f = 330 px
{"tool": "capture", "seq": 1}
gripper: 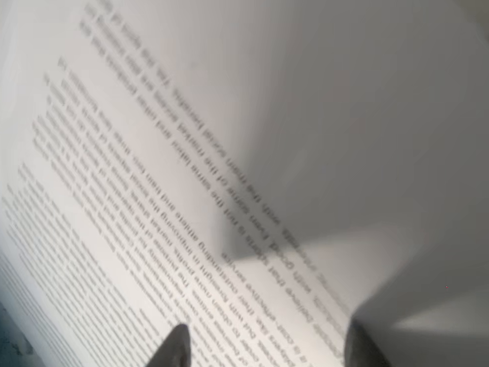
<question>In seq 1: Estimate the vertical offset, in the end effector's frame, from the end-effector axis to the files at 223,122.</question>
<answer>up 52mm</answer>
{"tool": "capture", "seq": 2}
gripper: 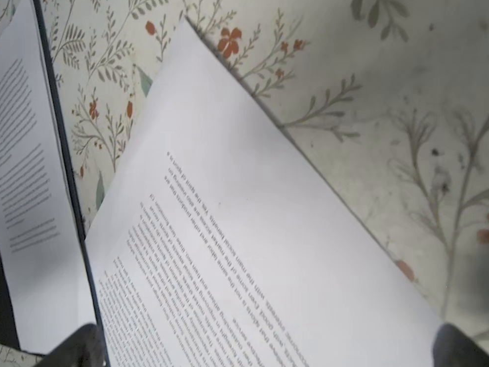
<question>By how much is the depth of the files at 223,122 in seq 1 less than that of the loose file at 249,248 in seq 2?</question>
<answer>67mm</answer>
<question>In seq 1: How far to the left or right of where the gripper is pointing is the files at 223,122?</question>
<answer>left 12mm</answer>
